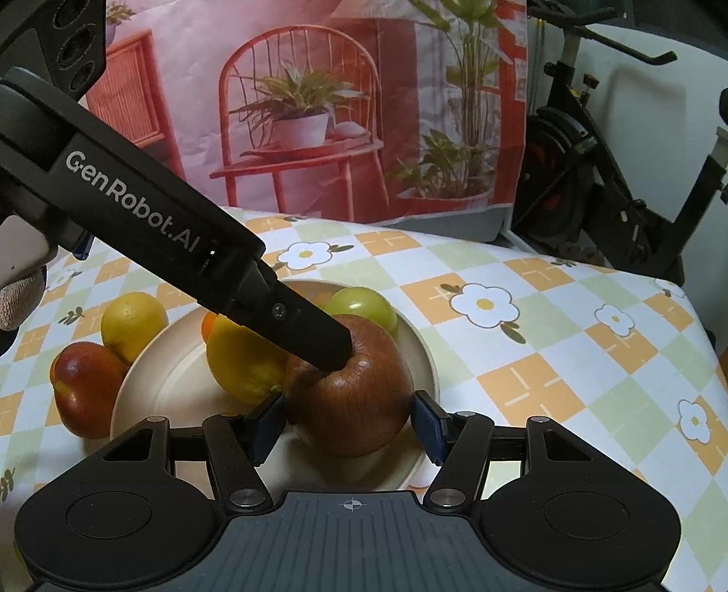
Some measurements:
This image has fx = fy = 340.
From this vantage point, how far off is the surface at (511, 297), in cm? 26.1 centimetres
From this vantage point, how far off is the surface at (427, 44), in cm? 66.7 centimetres
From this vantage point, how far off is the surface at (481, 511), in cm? 5.3 centimetres
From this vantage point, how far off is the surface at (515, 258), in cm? 30.8 centimetres
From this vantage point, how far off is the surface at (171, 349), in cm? 22.4 centimetres
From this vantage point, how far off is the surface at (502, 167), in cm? 95.6 centimetres
